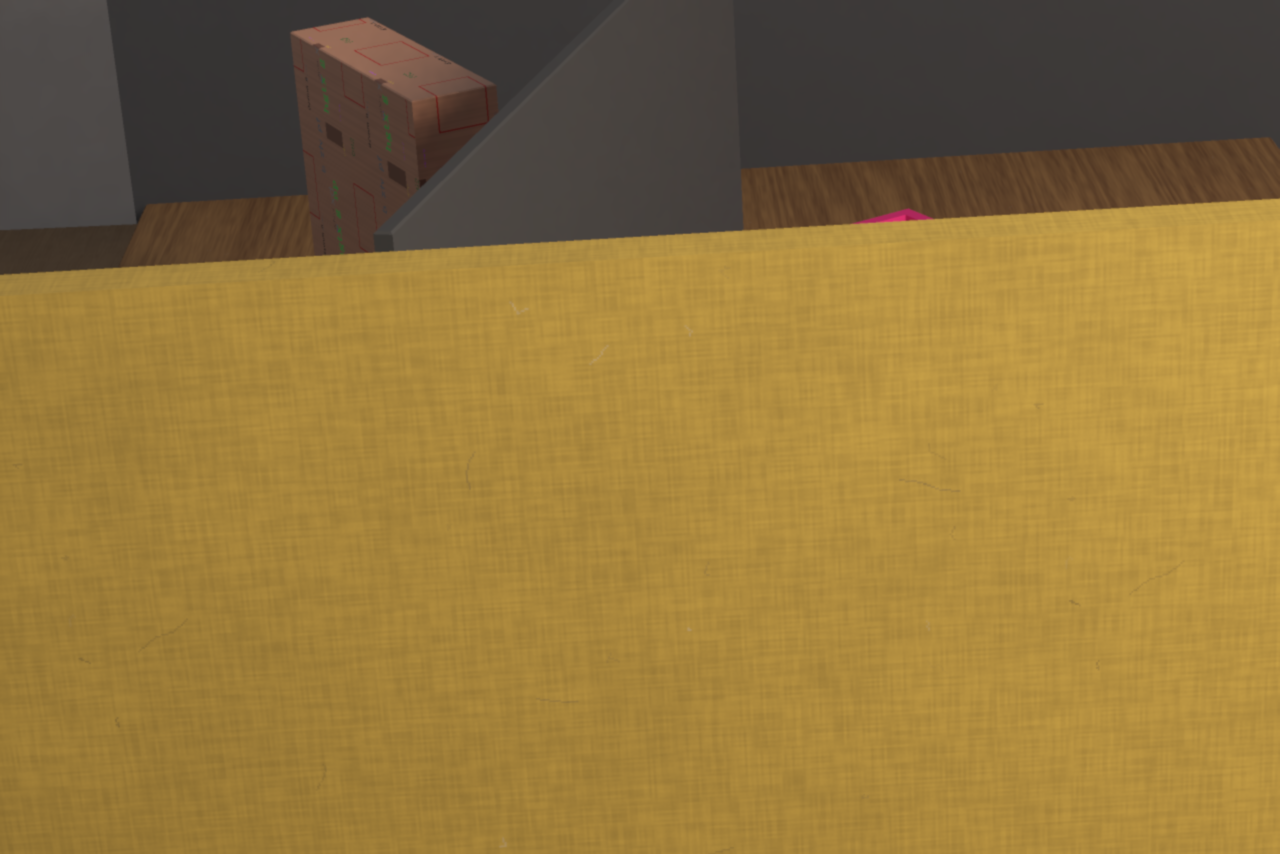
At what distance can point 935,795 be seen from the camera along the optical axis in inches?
38.18

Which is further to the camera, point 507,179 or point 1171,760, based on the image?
point 507,179

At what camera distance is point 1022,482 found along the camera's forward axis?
3.030 feet

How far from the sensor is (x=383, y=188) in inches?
71.64

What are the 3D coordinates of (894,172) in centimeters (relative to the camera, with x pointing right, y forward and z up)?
(23.3, 258.5, 23.3)

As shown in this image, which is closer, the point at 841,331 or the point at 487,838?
the point at 841,331

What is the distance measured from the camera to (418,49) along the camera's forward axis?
1848 millimetres

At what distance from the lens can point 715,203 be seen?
1.592 meters

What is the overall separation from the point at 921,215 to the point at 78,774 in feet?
4.527

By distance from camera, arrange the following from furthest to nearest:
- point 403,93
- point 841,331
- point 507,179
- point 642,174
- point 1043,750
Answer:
point 403,93
point 642,174
point 507,179
point 1043,750
point 841,331

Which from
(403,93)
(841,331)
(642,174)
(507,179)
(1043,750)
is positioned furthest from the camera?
(403,93)

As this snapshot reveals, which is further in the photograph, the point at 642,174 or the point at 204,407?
the point at 642,174

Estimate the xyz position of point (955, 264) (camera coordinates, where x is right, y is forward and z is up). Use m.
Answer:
(0.100, 0.893, 0.051)

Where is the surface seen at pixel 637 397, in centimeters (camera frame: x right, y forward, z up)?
(-0.1, 91.0, 0.9)

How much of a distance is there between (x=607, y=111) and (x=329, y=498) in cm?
49.1

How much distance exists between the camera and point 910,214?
2250 millimetres

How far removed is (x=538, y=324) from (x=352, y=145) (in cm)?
97.7

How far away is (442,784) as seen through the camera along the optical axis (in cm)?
96.5

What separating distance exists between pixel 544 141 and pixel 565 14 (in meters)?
1.307

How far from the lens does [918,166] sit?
2.597 metres

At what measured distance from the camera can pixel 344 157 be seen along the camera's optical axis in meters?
1.871

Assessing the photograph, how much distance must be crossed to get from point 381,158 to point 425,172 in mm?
60

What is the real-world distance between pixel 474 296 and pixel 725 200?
732 millimetres
